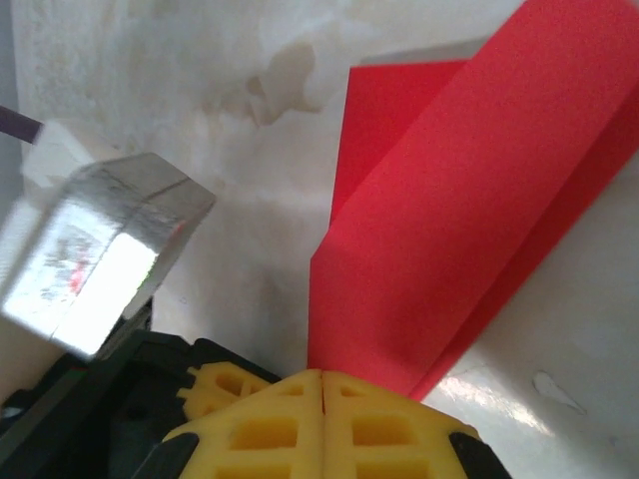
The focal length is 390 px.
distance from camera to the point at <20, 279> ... 8.6 cm.
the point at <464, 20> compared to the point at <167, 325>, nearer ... The point at <464, 20>.
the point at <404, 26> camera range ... 10.9 cm.
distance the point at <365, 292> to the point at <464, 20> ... 7.6 cm.
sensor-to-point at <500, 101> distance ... 8.5 cm.
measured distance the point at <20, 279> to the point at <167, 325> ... 15.4 cm.
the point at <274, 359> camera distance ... 16.3 cm.
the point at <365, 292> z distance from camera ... 11.5 cm.
